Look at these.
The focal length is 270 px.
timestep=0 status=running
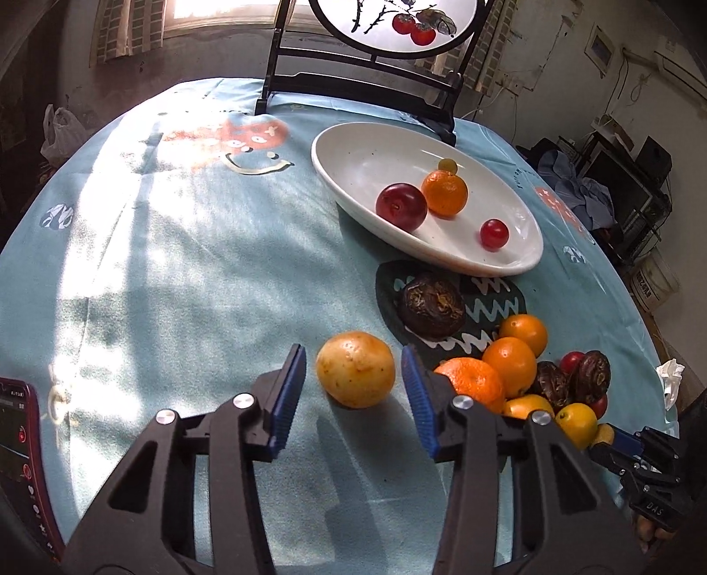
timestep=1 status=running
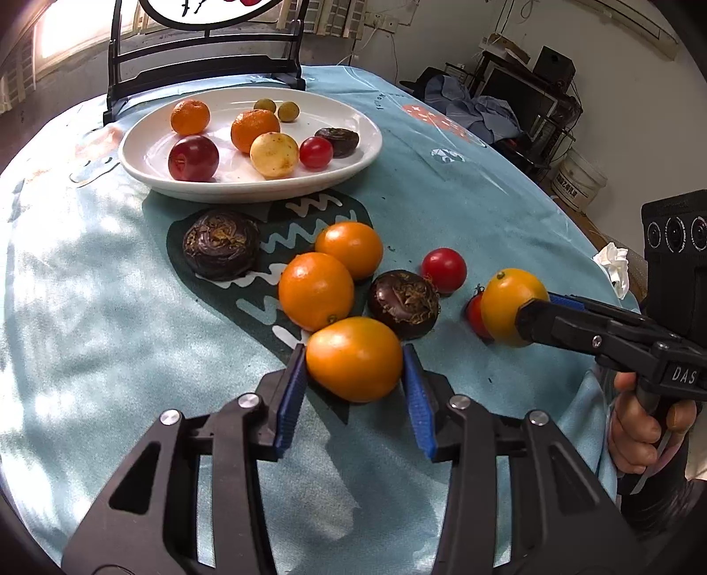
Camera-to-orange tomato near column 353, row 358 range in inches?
4.0 inches
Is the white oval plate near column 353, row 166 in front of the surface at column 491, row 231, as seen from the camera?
yes
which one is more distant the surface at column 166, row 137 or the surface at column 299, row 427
the surface at column 166, row 137
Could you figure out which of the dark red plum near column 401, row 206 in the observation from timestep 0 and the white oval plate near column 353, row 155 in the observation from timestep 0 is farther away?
the white oval plate
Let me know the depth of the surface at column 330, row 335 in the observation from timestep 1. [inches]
4.3 inches
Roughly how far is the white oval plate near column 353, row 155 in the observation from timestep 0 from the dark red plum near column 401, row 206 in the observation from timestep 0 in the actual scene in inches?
5.3 inches
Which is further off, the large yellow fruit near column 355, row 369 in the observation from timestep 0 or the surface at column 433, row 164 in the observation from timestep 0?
the surface at column 433, row 164 in the observation from timestep 0
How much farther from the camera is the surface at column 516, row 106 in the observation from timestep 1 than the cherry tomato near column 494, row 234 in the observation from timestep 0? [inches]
31.5 inches
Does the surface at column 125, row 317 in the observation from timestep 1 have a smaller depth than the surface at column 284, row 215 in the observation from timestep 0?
yes
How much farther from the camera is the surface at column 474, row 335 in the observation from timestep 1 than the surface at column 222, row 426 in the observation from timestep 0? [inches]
4.0 inches
